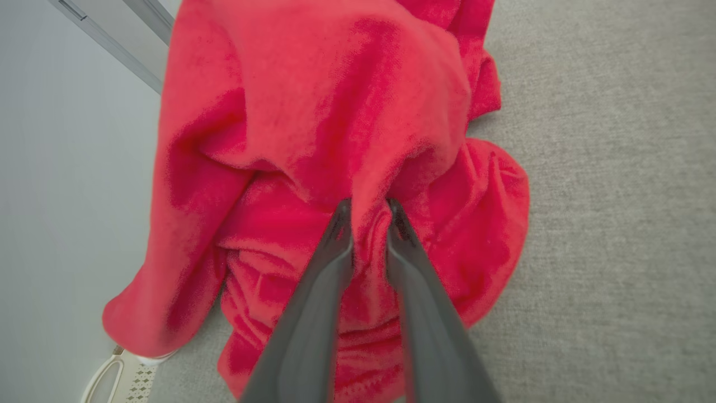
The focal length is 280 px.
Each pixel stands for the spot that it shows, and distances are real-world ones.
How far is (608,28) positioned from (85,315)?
69.1 cm

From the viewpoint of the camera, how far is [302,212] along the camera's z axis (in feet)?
0.387

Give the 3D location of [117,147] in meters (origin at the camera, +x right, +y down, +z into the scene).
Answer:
(-0.412, -0.079, 0.456)

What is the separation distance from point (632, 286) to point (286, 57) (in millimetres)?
140

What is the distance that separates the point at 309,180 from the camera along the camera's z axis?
0.325ft

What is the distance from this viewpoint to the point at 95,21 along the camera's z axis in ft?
1.398

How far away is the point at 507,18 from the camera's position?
0.578 feet

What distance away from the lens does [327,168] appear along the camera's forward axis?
0.318ft

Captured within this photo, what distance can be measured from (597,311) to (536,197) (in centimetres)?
4.6

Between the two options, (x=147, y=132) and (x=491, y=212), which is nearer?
(x=491, y=212)

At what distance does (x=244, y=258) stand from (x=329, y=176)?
6.3 cm

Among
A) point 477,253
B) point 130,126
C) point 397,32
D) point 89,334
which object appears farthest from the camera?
point 130,126

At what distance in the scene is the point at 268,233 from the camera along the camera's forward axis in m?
0.120

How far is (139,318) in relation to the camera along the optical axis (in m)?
0.132

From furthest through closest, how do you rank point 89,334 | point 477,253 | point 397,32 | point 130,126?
point 130,126 → point 89,334 → point 477,253 → point 397,32

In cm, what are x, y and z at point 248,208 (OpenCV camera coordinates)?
(-5.0, 0.7, 12.7)

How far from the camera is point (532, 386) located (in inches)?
3.47

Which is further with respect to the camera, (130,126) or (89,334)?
(130,126)

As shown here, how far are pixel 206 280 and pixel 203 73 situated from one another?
0.315ft

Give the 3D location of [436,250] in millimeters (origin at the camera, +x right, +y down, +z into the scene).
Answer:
(31, 22, 107)

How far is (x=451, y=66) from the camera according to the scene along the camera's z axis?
8.9 centimetres

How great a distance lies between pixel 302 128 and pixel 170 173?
61mm
